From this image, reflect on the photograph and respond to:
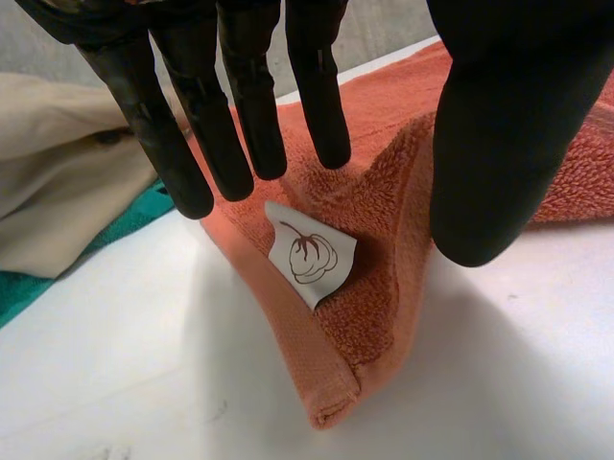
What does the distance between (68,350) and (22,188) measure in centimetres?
13.8

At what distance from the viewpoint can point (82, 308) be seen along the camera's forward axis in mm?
213

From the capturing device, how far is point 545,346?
104mm

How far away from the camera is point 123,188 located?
29.6cm

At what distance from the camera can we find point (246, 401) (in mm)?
120

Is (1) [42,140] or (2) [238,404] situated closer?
(2) [238,404]

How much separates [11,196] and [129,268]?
0.327 ft

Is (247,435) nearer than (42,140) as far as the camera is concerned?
Yes

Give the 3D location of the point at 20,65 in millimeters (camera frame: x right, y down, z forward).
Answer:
(-420, -246, 547)

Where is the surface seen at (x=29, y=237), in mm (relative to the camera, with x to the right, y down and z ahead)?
(-191, 3, 256)

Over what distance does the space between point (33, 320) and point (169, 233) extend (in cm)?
9.4

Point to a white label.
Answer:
(309,251)

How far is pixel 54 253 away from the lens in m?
0.258

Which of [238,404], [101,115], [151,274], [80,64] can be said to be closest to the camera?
[238,404]

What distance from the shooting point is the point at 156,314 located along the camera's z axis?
18.0 cm

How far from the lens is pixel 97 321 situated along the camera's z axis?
0.195 m

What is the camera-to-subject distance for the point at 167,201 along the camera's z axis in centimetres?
29.7

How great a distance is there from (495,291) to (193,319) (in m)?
0.122
